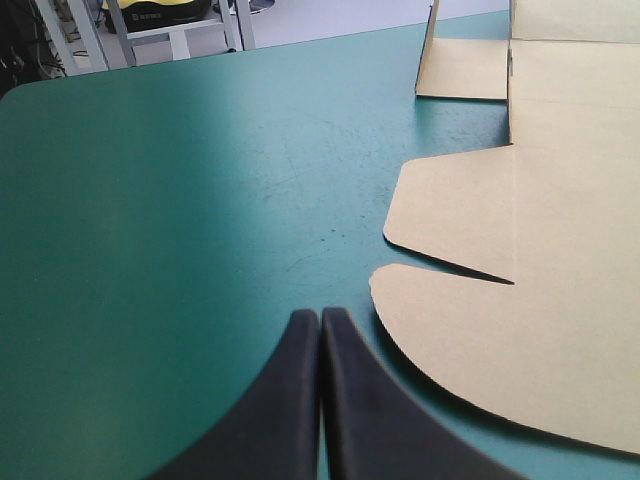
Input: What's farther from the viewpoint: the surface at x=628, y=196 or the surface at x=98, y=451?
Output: The surface at x=628, y=196.
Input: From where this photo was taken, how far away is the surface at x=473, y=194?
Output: ~434 millimeters.
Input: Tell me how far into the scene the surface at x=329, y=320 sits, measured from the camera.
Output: ~108 millimeters.
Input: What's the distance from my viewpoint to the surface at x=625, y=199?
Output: ~412 millimeters.
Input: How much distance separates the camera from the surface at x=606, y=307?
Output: ~331 millimeters.
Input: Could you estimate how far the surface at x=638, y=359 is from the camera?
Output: ~300 millimeters.
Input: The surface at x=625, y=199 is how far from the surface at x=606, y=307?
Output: ~127 millimeters.
